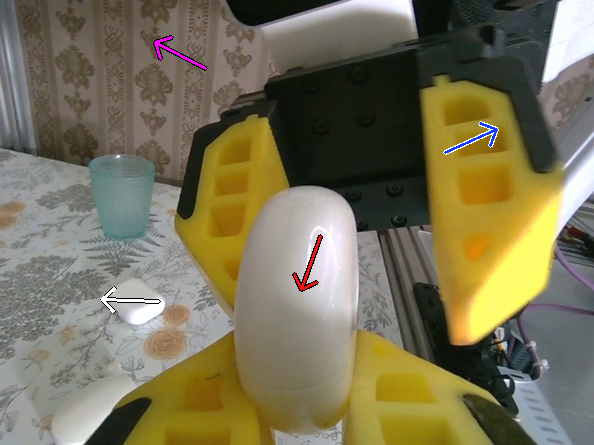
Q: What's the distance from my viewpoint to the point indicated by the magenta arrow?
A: 23.6 inches
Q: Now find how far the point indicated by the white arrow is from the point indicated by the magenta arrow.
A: 17.4 inches
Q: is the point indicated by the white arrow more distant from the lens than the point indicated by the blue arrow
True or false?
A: True
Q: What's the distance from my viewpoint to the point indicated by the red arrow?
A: 2.3 inches
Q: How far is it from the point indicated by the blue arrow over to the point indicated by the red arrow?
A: 2.4 inches
